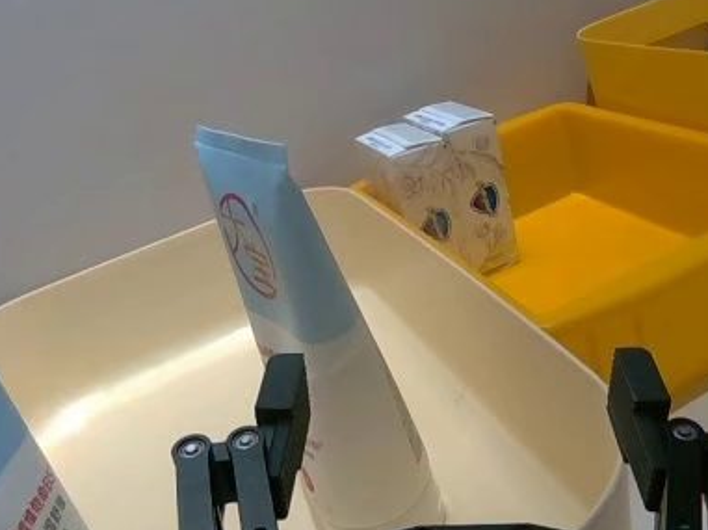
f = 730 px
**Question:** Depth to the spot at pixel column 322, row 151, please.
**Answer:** Approximately 486 millimetres.

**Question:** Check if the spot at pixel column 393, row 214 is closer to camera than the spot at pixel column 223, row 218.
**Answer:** no

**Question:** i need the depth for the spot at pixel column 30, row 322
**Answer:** I'd estimate 458 millimetres.

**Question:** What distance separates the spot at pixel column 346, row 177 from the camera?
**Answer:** Looks like 497 millimetres.

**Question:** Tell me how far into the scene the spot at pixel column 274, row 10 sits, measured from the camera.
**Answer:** Close to 447 millimetres.

